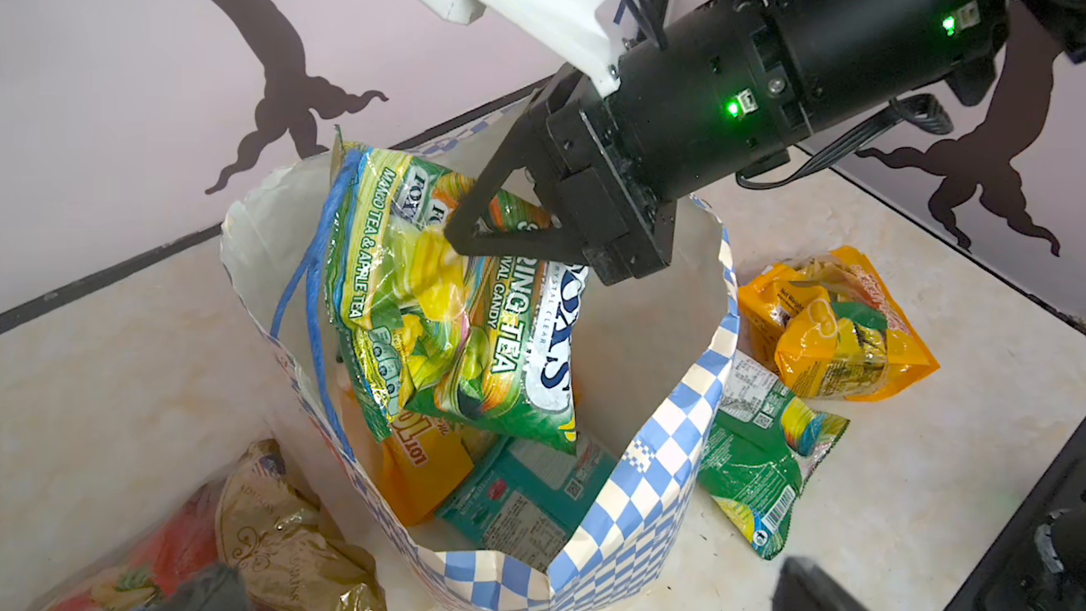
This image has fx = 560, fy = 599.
Question: In the camera image, which one lacks the other on its right side: the yellow packet @ (839, 345) or the teal packet @ (528, 494)?
Answer: the yellow packet

Question: To drag a selection box from the center of the yellow packet @ (839, 345) to the center of the teal packet @ (528, 494) in top-origin pixel coordinates, would the y displacement be negative or positive?
Answer: positive

Question: Tallying items from right to left across the image, does the teal packet @ (528, 494) get tallied before the yellow packet @ (839, 345)?
Answer: no

